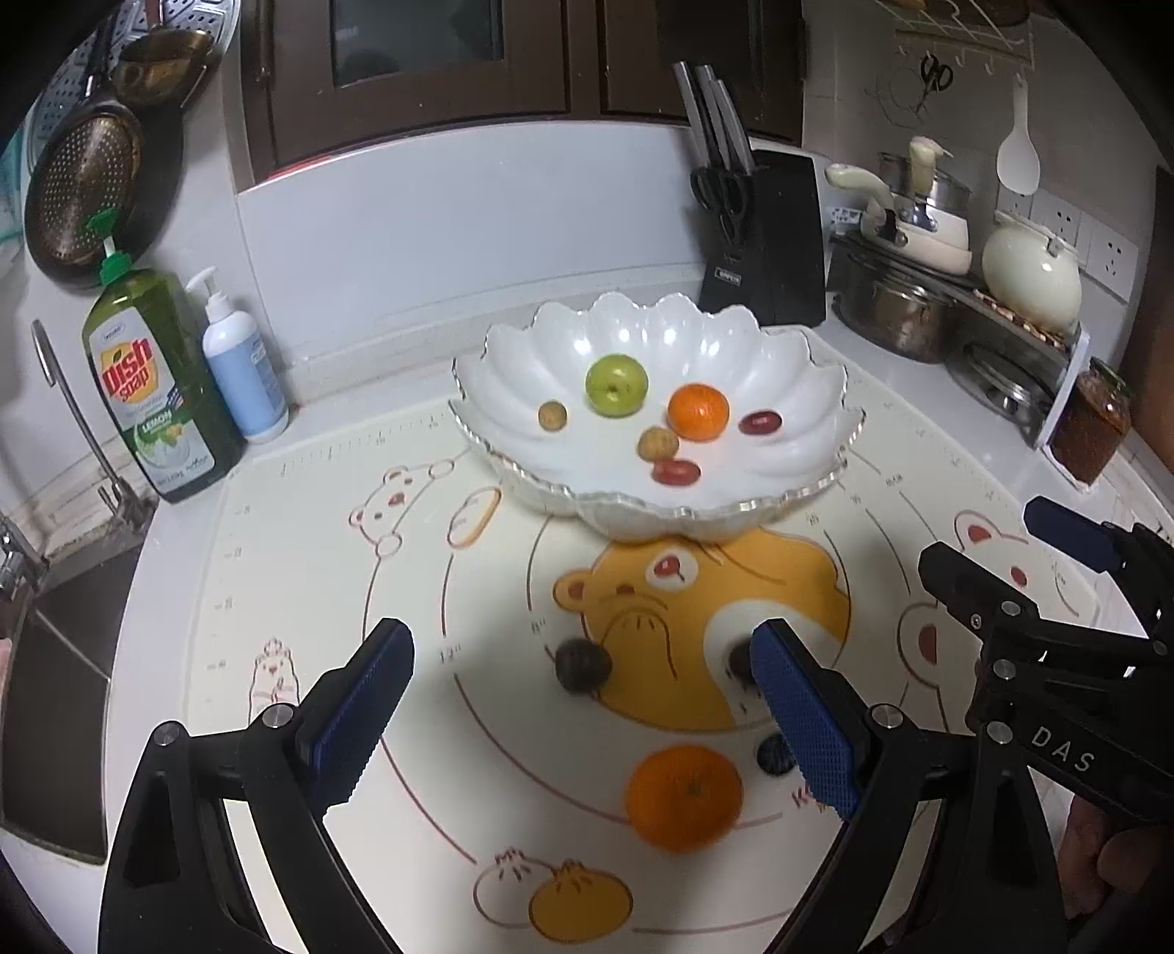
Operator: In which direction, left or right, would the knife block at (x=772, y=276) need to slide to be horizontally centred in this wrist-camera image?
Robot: left
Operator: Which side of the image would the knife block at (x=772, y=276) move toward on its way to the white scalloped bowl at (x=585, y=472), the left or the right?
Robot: left
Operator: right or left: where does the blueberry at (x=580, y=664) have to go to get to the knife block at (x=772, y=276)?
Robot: right
